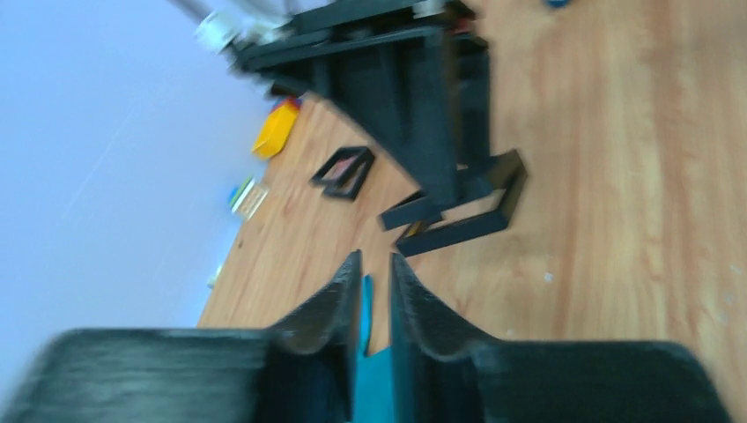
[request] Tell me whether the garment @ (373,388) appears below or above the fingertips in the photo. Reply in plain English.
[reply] In the photo, the garment @ (373,388) is below the fingertips.
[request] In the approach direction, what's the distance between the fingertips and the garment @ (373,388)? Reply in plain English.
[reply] Depth-wise, along the approach, the garment @ (373,388) lies in front of the fingers by 0.6 centimetres.
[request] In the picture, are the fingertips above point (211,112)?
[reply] No.
